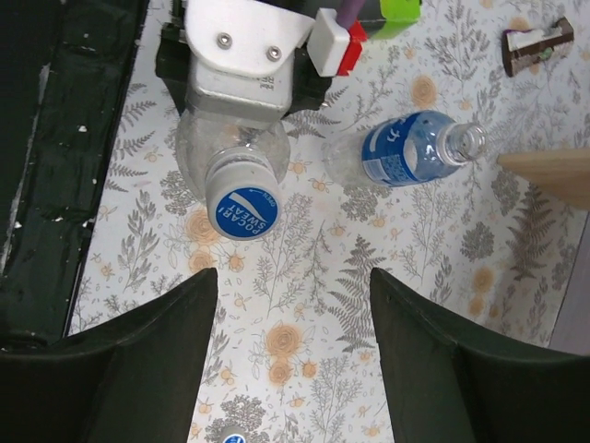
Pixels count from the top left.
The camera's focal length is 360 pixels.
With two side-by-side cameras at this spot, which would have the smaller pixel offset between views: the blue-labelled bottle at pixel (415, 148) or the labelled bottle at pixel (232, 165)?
The blue-labelled bottle.

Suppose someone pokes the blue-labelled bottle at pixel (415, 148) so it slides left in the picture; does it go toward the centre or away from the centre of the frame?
Toward the centre.

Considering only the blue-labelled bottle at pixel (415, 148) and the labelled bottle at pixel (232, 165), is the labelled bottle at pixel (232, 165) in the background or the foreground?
The foreground.

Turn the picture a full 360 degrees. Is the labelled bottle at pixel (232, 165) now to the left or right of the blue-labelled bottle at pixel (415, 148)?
Left.

